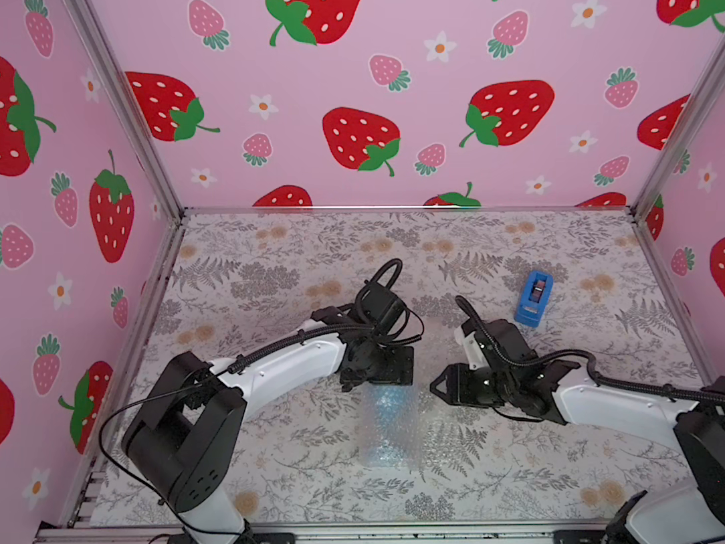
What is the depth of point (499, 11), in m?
0.90
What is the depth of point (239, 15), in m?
0.91
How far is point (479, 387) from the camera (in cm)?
78.1
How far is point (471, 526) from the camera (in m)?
0.79
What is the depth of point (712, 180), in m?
1.02
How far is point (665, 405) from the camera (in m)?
0.51
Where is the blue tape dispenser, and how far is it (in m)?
(535, 298), 1.028 m
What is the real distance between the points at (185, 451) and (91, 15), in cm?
82.1
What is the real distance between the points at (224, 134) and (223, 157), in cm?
6.0
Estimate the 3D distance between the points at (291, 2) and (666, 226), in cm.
98.9
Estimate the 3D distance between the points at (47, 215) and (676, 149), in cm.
127.8
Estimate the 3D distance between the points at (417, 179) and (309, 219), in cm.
28.7
